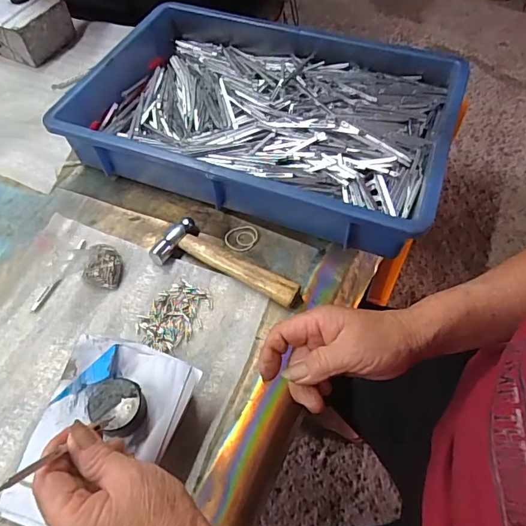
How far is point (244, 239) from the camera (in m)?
0.50
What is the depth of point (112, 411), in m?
0.33
